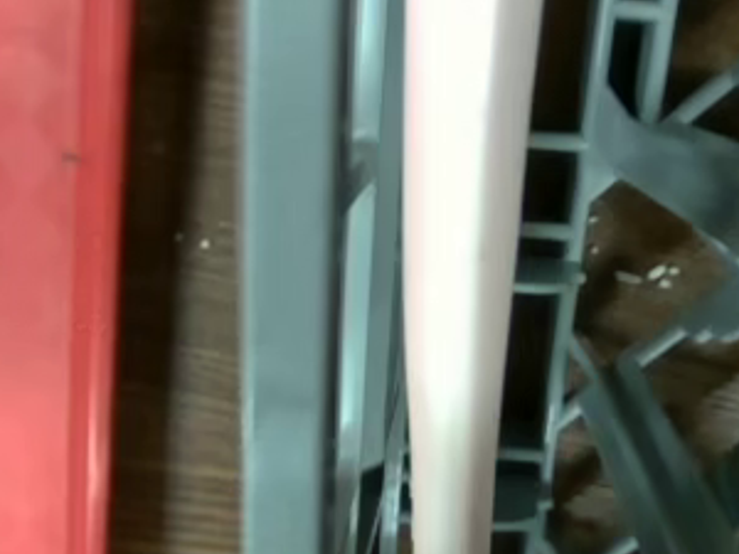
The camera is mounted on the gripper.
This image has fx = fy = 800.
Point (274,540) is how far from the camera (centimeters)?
9.1
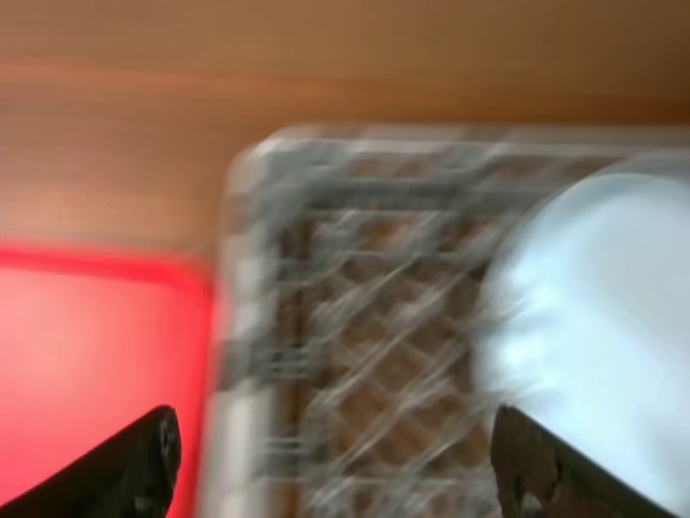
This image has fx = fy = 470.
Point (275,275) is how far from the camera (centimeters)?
35.6
